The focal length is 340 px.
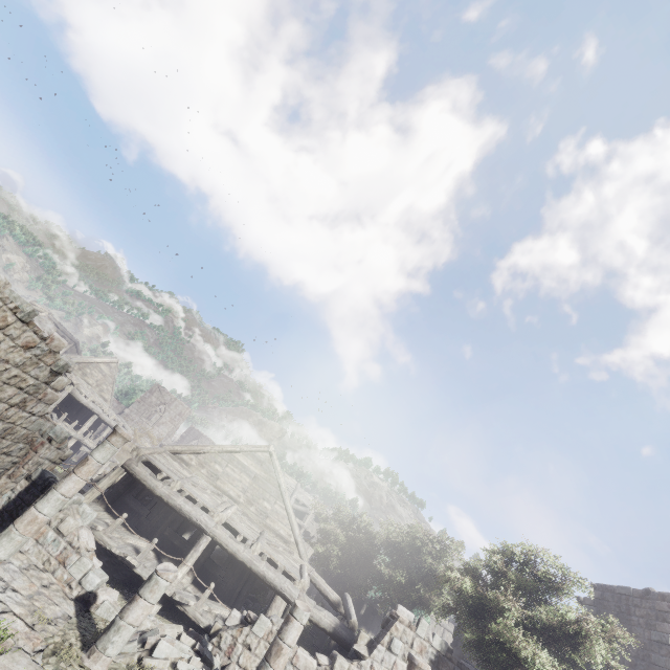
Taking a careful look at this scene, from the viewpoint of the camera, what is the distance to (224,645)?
993 centimetres

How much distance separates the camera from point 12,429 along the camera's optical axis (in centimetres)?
940

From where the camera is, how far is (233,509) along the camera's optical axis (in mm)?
14906

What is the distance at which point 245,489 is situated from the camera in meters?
16.2

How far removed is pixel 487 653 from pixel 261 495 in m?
10.7

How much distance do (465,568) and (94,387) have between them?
31.0m

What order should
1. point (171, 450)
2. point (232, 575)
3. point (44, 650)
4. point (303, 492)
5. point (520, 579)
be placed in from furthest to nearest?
point (303, 492) > point (171, 450) > point (232, 575) > point (520, 579) > point (44, 650)

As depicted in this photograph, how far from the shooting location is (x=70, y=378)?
24.3 m

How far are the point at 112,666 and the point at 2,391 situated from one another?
701 centimetres

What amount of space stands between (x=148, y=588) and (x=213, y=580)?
7225 mm

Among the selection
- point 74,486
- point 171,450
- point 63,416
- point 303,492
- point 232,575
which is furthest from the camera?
point 303,492

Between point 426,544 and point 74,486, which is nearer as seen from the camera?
point 74,486

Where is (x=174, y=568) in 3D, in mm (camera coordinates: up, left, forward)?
(-6117, 4201, 8758)

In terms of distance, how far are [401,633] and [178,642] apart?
22.9 ft

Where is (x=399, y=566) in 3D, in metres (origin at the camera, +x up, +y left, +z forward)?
(-16.09, -4.47, 23.25)

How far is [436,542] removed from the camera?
22719 millimetres

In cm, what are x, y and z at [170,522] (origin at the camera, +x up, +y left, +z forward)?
(-825, 724, 1471)

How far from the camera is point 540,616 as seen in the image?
1206 centimetres

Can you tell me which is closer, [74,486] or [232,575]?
[74,486]

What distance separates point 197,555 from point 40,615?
17.3ft

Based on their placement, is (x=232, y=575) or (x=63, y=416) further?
(x=63, y=416)

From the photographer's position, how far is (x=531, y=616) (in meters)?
11.5

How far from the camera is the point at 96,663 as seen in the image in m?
7.37
